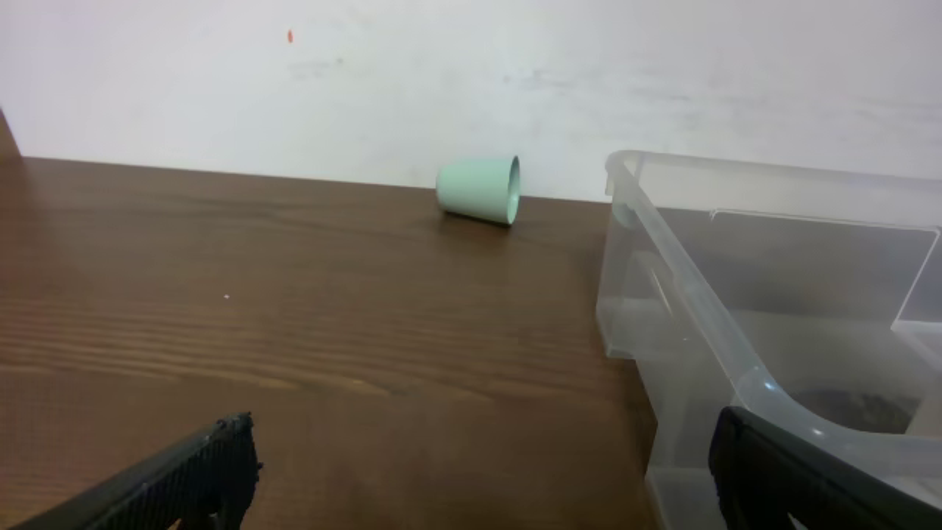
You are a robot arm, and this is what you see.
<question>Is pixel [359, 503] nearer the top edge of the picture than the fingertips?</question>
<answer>No.</answer>
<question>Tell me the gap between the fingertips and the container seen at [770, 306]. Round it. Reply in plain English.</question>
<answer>The gap between the jaw tips and the container is about 16 inches.</answer>
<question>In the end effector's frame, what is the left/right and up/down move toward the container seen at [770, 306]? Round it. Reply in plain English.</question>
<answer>The alignment correction needed for the container seen at [770, 306] in the gripper frame is 10 inches to the right and 6 inches down.</answer>
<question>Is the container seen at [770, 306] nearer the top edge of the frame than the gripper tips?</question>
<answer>Yes.</answer>
